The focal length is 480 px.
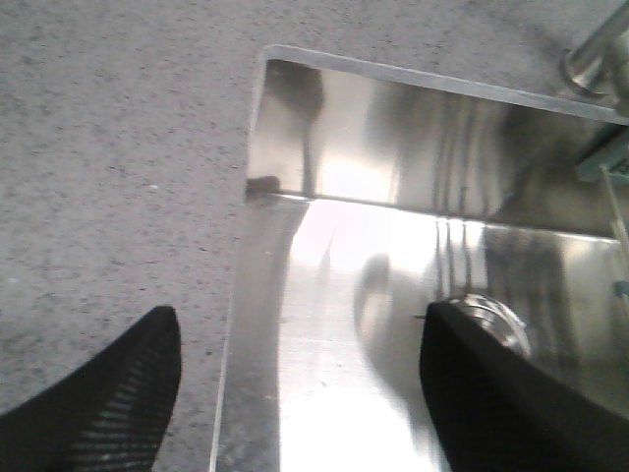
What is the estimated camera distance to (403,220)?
568 mm

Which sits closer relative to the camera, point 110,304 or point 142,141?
point 110,304

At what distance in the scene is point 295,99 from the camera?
16.36 inches

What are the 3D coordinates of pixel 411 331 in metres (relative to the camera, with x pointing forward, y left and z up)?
(0.509, -0.111, -0.121)

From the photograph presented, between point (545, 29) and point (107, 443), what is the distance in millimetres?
529

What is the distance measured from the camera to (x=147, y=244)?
0.277 metres

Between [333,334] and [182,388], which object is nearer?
[182,388]

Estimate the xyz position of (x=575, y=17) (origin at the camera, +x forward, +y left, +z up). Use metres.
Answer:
(0.500, -0.277, 0.205)

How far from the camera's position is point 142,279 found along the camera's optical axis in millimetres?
267

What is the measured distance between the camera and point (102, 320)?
0.252 metres

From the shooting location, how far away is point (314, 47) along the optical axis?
38.7cm

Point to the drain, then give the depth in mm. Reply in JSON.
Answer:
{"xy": [496, 325], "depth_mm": 549}

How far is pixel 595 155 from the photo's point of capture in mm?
487

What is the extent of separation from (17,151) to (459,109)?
34.6 cm

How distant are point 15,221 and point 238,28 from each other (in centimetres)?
21.5

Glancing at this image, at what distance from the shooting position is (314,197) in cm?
54.1

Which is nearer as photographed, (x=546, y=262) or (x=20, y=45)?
(x=20, y=45)

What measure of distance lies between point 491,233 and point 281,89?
334 millimetres
